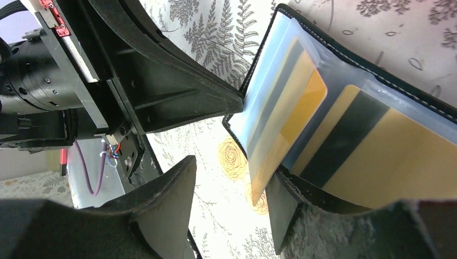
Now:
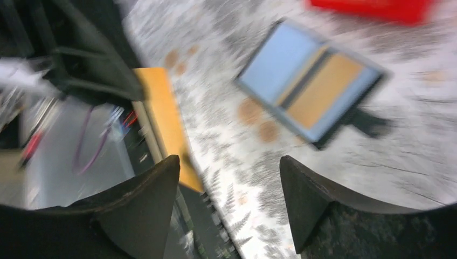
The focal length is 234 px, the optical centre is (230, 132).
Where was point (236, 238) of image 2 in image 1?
out of view
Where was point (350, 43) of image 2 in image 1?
[402, 35]
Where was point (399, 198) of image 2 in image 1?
out of view
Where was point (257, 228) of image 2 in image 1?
out of view
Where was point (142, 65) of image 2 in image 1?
moved
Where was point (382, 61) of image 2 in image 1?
out of view
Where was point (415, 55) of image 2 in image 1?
out of view
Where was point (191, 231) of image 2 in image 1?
out of view
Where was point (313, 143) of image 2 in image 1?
hidden
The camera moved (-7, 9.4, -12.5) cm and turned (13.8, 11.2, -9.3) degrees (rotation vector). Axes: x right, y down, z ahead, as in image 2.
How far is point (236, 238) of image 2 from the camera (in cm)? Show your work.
In image 1: out of view, so can't triangulate
Estimated depth ≈ 28.4 cm
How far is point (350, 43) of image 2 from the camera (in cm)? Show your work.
In image 1: (402, 35)
Lens distortion: small
With the camera's turn undone = (402, 35) rotated by (-13.8, -11.2, 9.3) degrees = (340, 124)
Shift in y = 124 − 43 = 81 px
Pixels from centre = 124 − 132 = -8 px
Depth = (focal length × move down − pixels from centre × move ahead) ÷ shift = (234 × 9.4 − (-8) × (-12.5)) ÷ 81 = (2199.6 − 100) ÷ 81 = 2099.6 ÷ 81 = 25.9 cm
